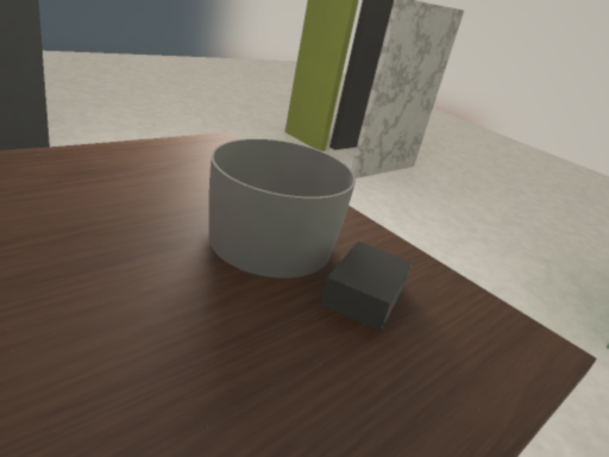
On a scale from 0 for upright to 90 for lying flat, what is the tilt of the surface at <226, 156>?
1°
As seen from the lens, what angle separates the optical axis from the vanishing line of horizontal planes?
28°
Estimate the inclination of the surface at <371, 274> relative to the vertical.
90°
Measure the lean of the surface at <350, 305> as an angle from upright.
0°
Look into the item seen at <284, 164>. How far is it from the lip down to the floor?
13.3 cm
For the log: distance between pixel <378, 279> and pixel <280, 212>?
16.3 cm
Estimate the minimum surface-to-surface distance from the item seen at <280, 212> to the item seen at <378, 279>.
2.8 cm
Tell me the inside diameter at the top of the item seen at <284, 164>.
21.0 cm
